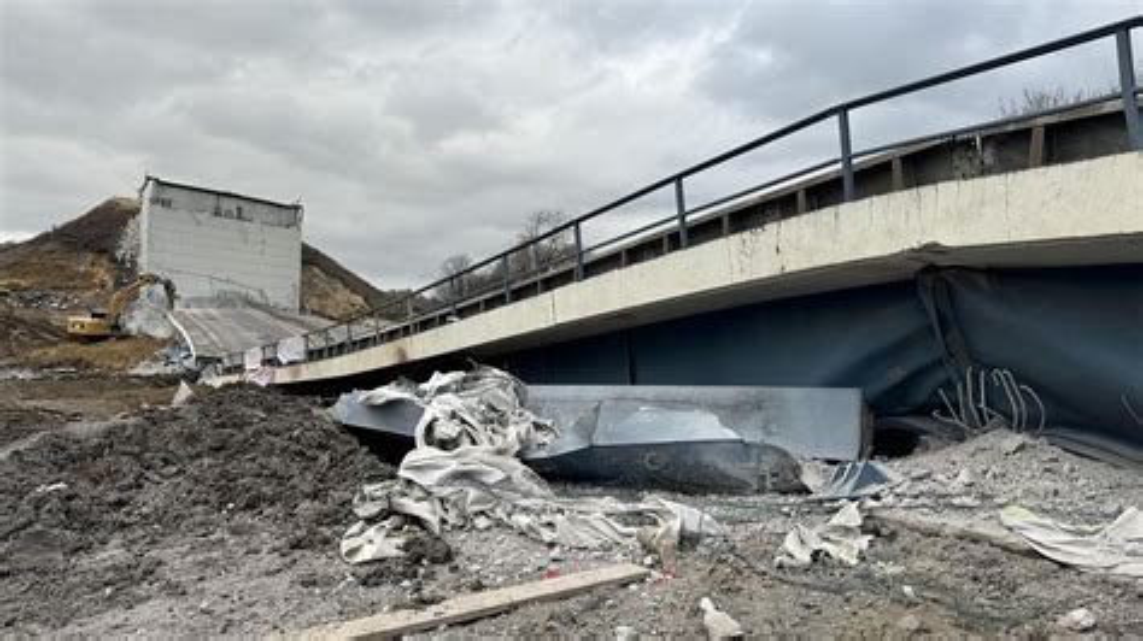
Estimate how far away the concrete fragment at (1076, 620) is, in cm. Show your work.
Edge pixels: (1056, 622), (1096, 617)
Real size ≈ 19.3 cm
Size in the image = √((1096 − 1056)² + (622 − 617)²) = 40 px
Focal length ≈ 810 px
Distance from the camera = focal length × real size / size in the image = 810 × 19.3 / 40 = 390.8 cm
